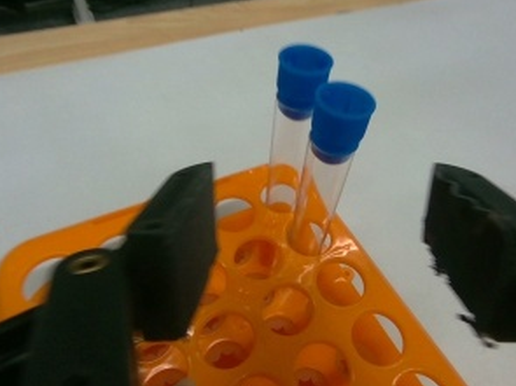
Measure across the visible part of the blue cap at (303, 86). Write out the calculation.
Real size ≈ 2.2 cm
Endpoints: (301, 118), (306, 45)
Size in the image = √((306 − 301)² + (118 − 45)²) = 73 px
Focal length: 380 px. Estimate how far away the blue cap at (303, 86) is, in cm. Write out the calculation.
Distance from the camera = focal length × real size / size in the image = 380 × 2.2 / 73 = 11.5 cm
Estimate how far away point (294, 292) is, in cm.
13.7
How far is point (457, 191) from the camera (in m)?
0.09
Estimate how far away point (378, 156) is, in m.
0.26
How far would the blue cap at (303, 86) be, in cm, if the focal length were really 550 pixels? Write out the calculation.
Distance from the camera = focal length × real size / size in the image = 550 × 2.2 / 73 = 16.6 cm
